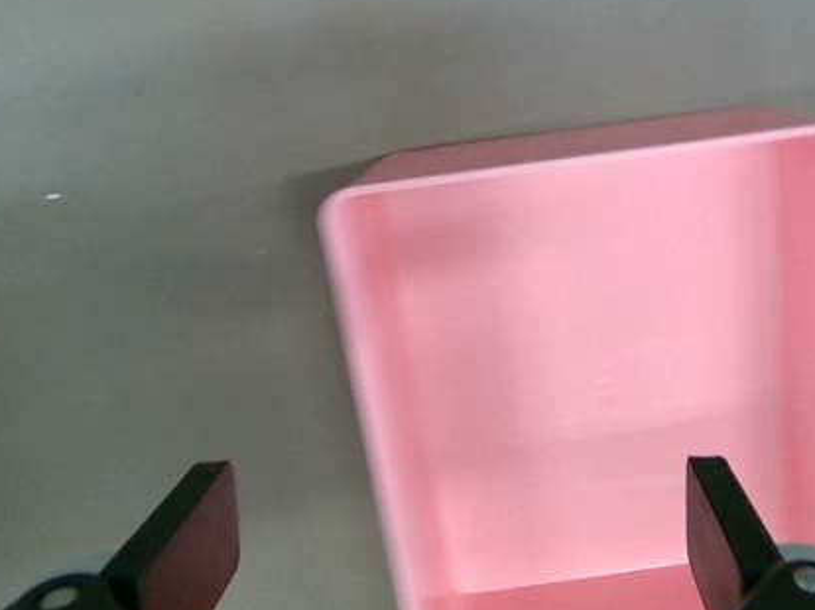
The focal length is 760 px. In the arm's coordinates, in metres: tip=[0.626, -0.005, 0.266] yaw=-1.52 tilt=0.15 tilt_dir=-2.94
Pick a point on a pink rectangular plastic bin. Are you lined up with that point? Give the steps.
Pink rectangular plastic bin: at (583, 307)
Going straight down, the gripper lands at: (476, 175)
Offset right in the picture ≈ 0.061 m
Offset up in the picture ≈ -0.082 m
Picture right, in the arm's axes = (cos(yaw), sin(yaw)) = (cos(-1.52), sin(-1.52)) = (0.051, -0.999)
Picture up, in the arm's axes = (-sin(yaw), cos(yaw)) = (0.999, 0.051)
Move = offset right * picture right + offset up * picture up = 0.061 * (0.051, -0.999) + (-0.082) * (0.999, 0.051) = (-0.079, -0.065) m
Target = tip + move = (0.626, -0.005) + (-0.079, -0.065) = (0.547, -0.070) m
Distance to move = sqrt((-0.079)^2 + (-0.065)^2) = 0.102 m
Lined up (within 0.02 m)? 0.102 >= 0.02, so no
